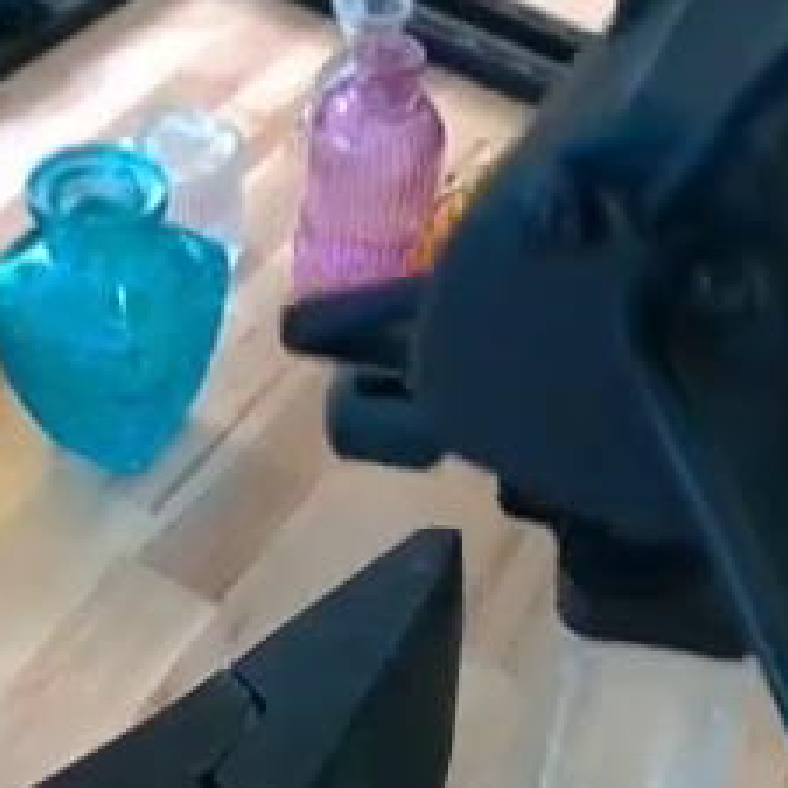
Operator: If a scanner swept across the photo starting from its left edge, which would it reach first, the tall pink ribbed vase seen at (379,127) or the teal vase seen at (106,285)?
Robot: the teal vase
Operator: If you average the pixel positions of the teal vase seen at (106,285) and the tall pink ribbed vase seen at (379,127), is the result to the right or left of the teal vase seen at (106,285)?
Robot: right
